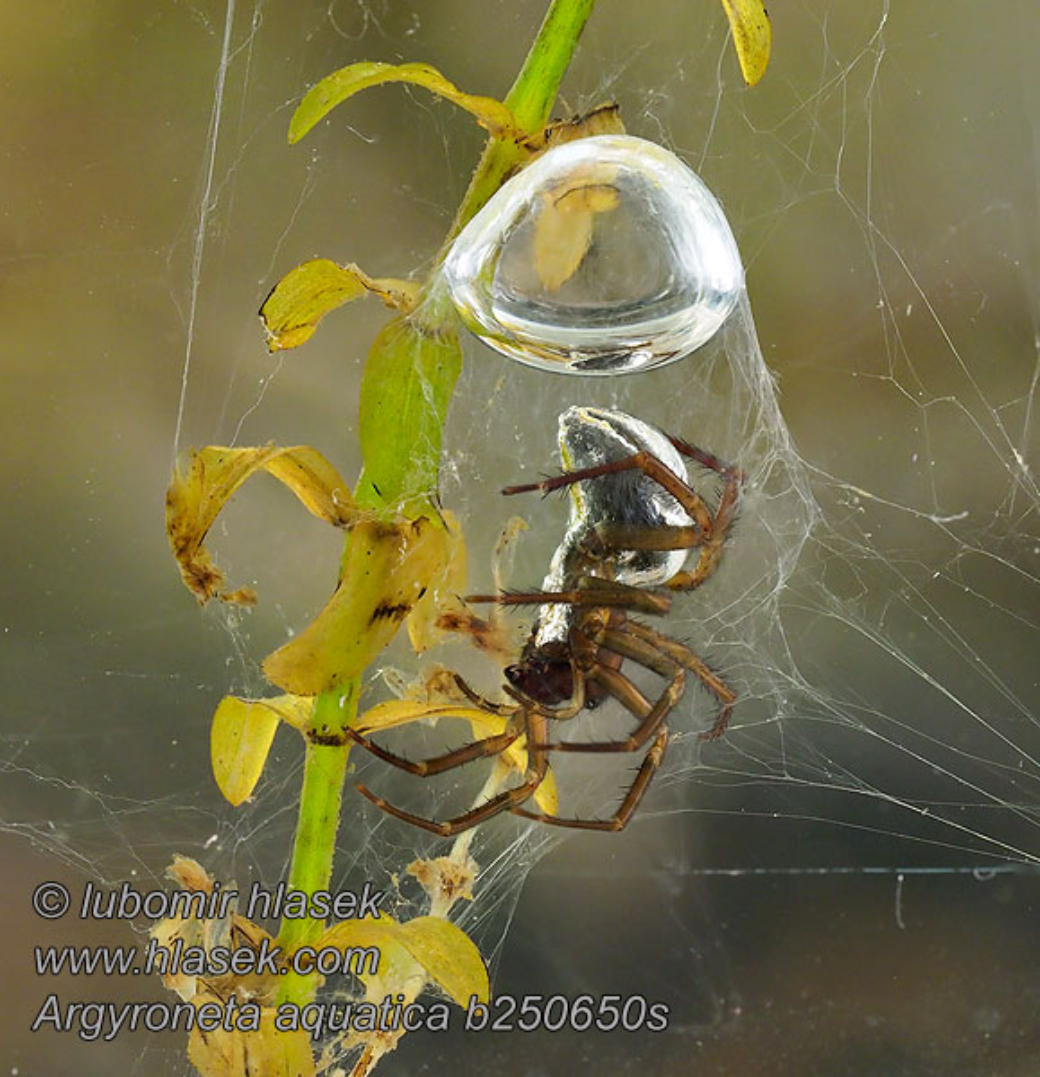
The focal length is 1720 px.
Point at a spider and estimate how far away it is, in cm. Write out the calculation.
Position in the image: (599, 612)
Edge pixels: (451, 835), (674, 440)
Size in pixels = sqrt((674 - 451)^2 + (835 - 440)^2) = 454 px
Actual size: about 2.1 cm
Distance from the camera = focal length * actual size / size in pixels = 1720 * 2.1 / 454 = 8.0 cm
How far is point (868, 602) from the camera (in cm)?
9.3
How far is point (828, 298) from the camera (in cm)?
9.1
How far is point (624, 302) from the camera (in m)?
0.06
